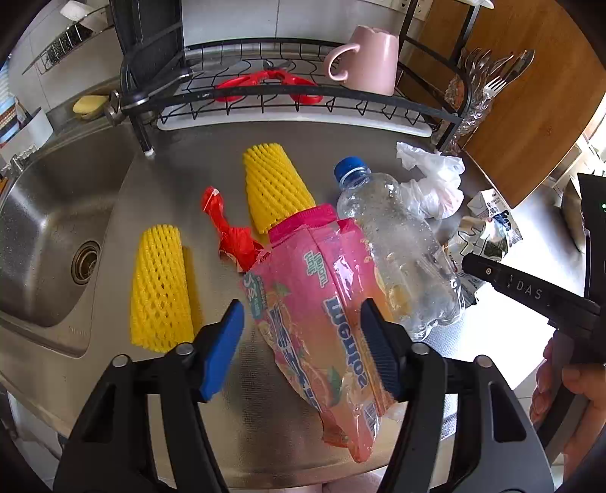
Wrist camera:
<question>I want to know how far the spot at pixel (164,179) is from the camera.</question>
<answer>21.2 cm</answer>
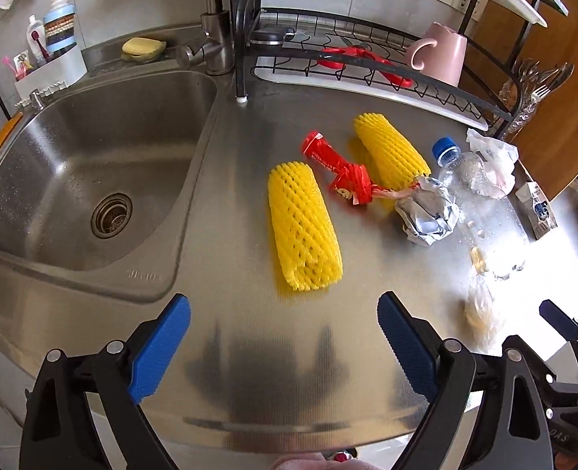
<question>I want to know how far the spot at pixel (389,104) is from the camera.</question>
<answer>29.3 cm</answer>
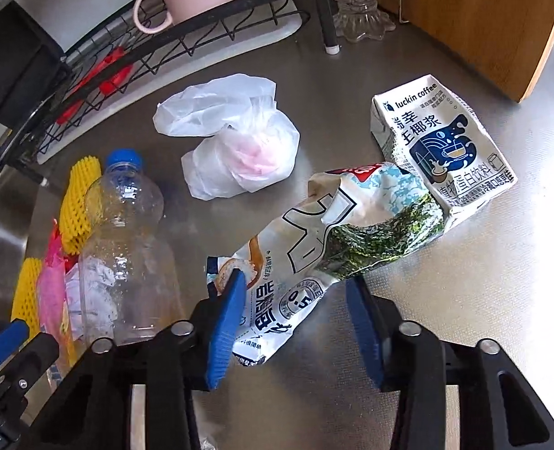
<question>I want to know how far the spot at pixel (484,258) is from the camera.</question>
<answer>11.8 cm</answer>
